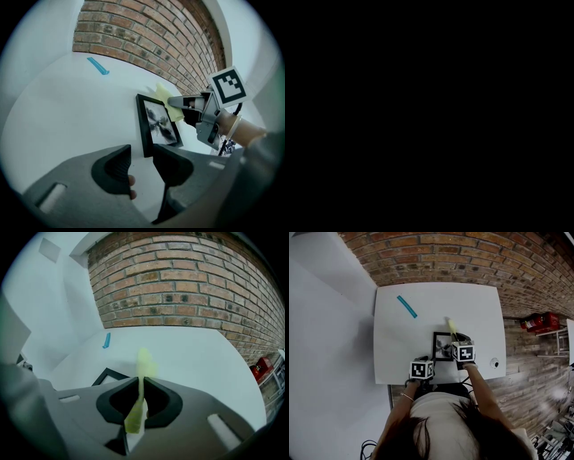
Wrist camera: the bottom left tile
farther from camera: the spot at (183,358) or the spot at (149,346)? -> spot at (149,346)
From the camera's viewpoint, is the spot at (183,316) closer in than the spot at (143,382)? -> no
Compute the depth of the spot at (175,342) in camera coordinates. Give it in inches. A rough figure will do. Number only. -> 9
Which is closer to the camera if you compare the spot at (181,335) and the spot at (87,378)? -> spot at (87,378)
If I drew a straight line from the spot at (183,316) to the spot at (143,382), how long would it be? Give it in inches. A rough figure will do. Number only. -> 14
